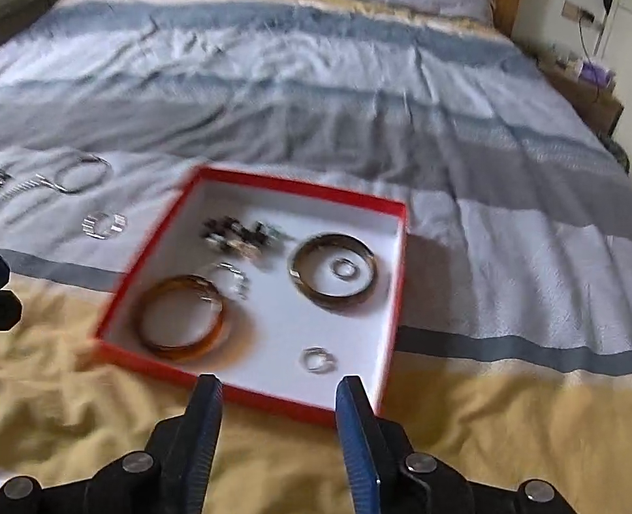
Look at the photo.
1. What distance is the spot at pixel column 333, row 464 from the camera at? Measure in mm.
Roughly 234 millimeters.
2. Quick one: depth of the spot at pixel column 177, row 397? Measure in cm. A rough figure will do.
Roughly 26 centimeters.
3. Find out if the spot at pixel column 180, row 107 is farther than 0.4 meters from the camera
Yes.
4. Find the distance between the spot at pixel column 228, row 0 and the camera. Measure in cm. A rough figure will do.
Roughly 108 centimeters.
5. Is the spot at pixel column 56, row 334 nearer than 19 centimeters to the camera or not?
No.
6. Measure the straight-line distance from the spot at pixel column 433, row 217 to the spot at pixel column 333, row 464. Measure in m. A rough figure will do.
Roughly 0.27 meters.
